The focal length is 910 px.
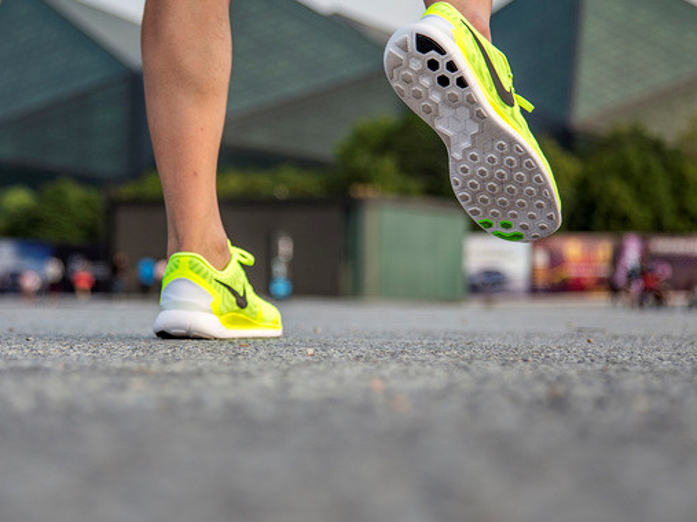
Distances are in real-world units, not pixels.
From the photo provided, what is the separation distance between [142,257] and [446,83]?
21.9 m

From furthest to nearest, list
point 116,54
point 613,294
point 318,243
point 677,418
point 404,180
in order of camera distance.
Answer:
1. point 116,54
2. point 404,180
3. point 318,243
4. point 613,294
5. point 677,418

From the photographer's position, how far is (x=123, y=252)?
76.9 ft

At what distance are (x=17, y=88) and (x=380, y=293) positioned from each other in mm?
44135

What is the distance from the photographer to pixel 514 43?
64.3 metres

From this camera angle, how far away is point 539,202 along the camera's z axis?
226cm

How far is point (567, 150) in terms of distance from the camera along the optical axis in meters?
56.5

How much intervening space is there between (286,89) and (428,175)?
1878 centimetres

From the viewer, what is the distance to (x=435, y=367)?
151 centimetres

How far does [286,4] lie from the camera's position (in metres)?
58.0

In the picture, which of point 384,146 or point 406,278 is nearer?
point 406,278

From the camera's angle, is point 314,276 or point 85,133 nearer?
point 314,276

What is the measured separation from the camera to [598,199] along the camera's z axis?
38141 mm

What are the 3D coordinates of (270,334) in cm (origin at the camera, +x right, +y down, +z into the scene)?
(-21, 20, 247)

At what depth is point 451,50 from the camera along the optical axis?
2.03 m

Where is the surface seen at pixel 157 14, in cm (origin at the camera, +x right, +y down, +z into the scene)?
(-48, -62, 225)

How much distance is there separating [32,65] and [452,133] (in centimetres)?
6208

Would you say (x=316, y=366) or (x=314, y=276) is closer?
(x=316, y=366)

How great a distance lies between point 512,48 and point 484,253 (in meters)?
41.7

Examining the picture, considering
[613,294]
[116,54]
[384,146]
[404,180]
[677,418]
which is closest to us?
[677,418]

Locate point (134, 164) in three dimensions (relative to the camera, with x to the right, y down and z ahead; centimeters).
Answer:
(-1386, -627, 5824)

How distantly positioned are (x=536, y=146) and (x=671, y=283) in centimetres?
2641

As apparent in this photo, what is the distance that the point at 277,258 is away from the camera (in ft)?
73.7
